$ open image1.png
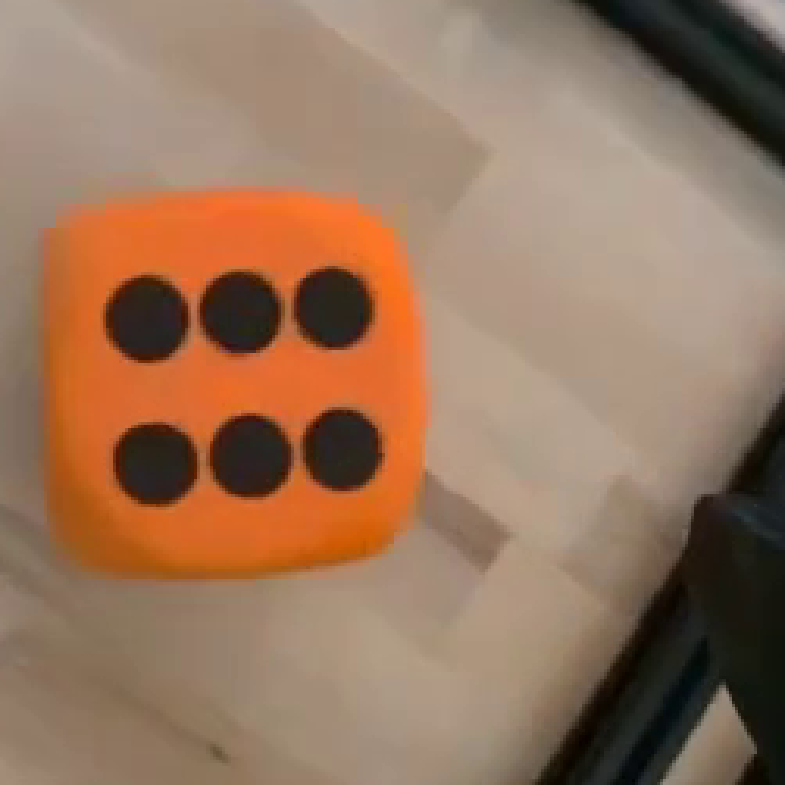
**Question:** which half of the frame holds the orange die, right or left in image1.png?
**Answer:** left

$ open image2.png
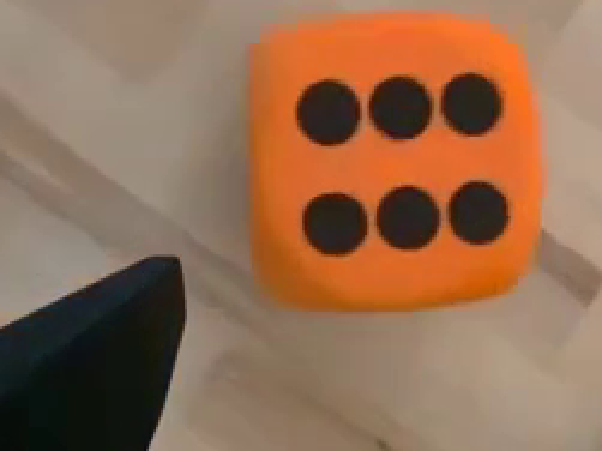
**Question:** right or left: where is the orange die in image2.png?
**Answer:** right

